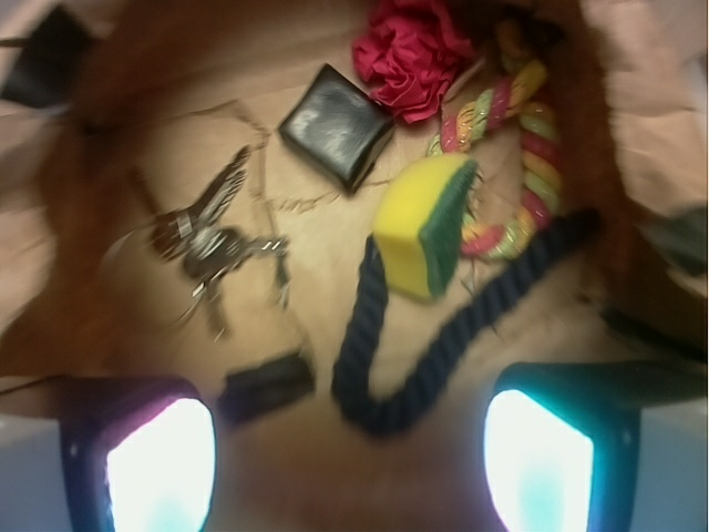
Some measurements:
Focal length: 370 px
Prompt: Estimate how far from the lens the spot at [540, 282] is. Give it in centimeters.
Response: approximately 17.9 centimeters

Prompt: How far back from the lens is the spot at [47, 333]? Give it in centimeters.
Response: approximately 15.0 centimeters

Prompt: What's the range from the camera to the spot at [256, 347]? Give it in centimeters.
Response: approximately 19.1 centimeters

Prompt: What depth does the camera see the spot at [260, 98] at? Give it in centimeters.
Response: approximately 19.3 centimeters

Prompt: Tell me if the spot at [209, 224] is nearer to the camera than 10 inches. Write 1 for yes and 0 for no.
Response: 1

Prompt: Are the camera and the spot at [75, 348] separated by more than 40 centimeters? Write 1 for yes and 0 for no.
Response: 0

